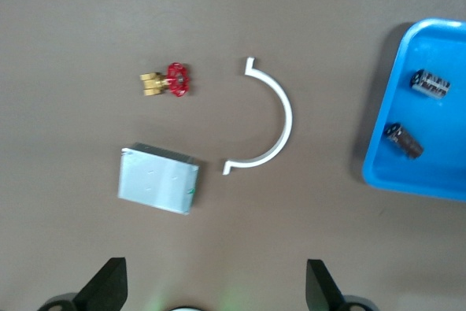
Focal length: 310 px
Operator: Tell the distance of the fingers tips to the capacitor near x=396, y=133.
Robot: 16.7in
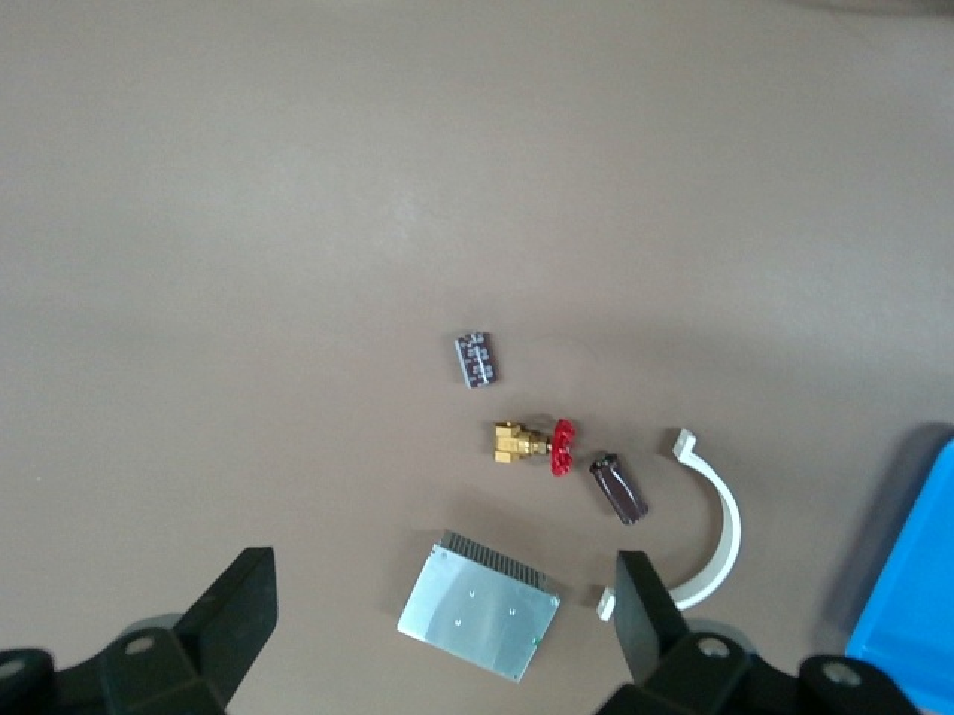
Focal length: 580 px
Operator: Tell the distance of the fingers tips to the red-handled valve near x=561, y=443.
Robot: 14.0in
